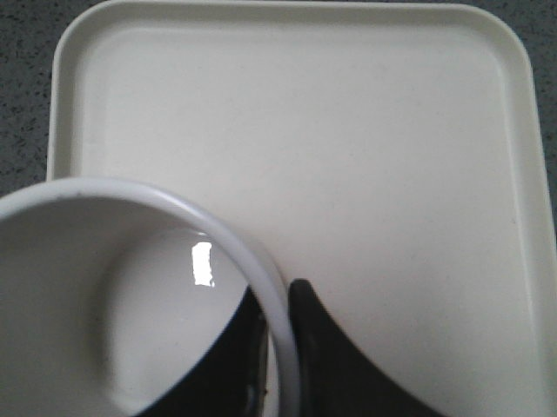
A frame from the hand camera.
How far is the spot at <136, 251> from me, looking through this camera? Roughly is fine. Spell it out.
Seventeen centimetres
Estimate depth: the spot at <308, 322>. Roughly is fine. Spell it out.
Nine centimetres
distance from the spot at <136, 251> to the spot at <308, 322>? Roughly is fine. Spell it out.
Ten centimetres
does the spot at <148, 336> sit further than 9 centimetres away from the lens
Yes
